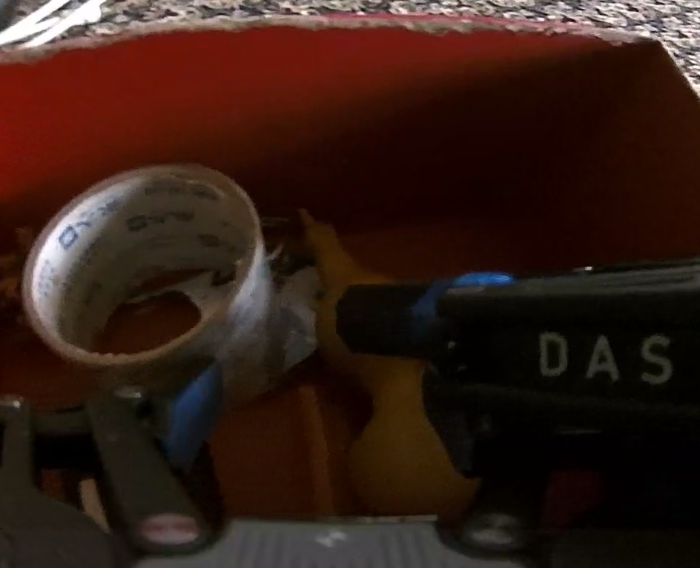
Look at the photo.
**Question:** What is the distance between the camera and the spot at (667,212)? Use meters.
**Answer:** 0.191 m

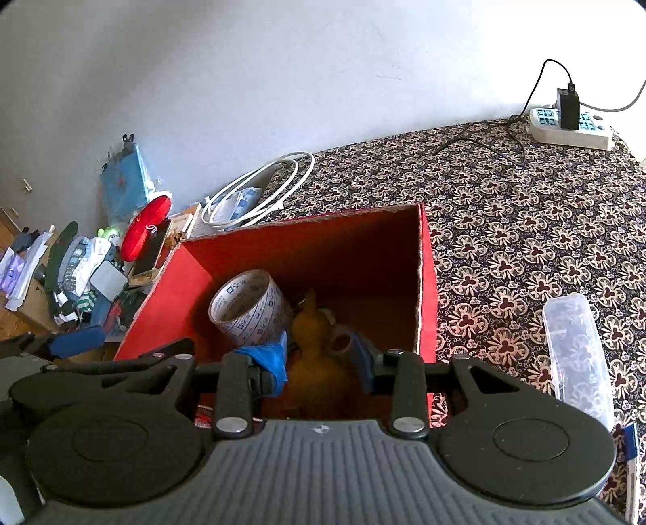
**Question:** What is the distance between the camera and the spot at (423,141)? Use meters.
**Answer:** 0.533 m

